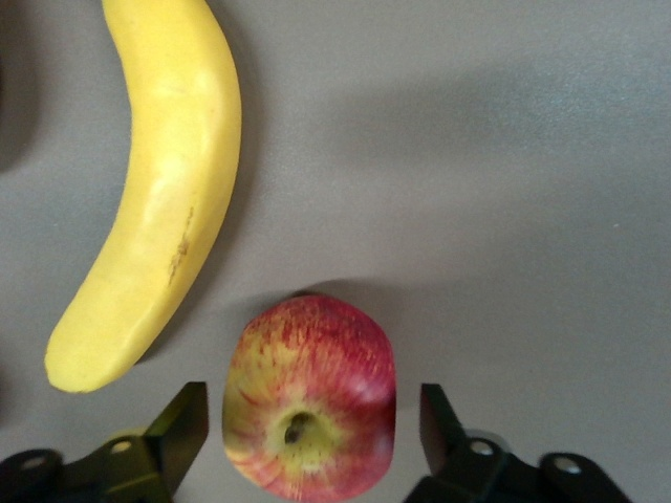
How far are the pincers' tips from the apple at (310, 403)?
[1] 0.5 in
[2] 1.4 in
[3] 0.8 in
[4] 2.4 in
[2]
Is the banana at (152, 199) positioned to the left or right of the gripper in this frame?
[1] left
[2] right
[1]
